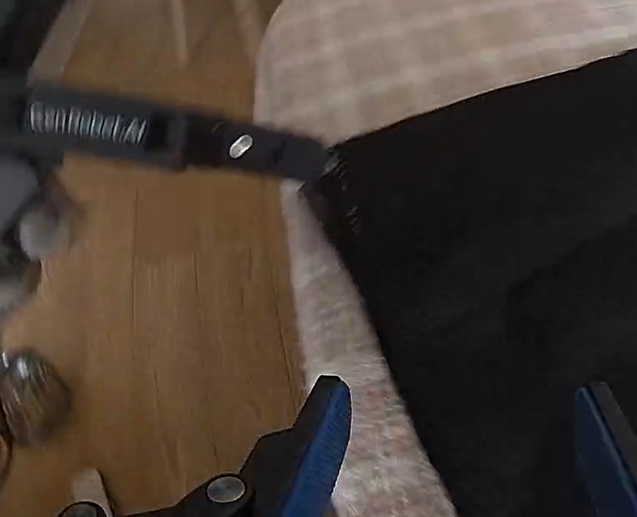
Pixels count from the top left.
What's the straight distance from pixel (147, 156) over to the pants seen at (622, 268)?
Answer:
It comes to 15.8 centimetres.
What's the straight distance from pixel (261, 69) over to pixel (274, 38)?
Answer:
It comes to 3.1 centimetres.
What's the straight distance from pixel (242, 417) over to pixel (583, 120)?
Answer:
It comes to 61.1 centimetres.
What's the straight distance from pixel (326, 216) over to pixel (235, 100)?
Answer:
It comes to 82.1 centimetres.
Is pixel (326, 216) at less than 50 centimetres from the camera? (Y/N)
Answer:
Y
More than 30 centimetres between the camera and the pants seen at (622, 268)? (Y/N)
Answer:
N
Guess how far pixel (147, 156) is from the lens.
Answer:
15.4 centimetres from the camera.
